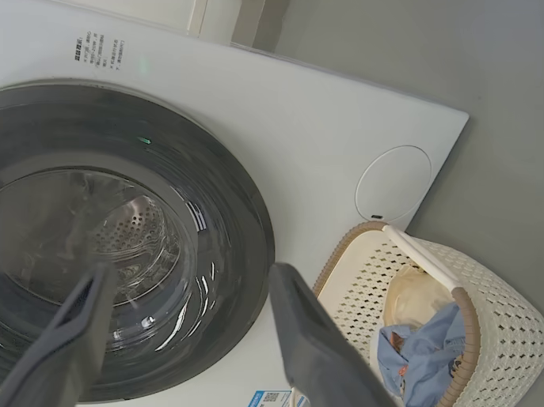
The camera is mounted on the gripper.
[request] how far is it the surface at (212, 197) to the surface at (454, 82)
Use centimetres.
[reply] 39.0 cm
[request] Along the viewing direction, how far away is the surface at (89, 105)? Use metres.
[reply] 0.328 m
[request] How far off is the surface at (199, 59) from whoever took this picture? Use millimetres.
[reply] 391 mm
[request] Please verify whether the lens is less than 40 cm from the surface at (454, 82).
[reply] nope
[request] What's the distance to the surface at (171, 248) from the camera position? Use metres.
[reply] 0.521 m
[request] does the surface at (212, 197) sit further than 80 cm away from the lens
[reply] nope
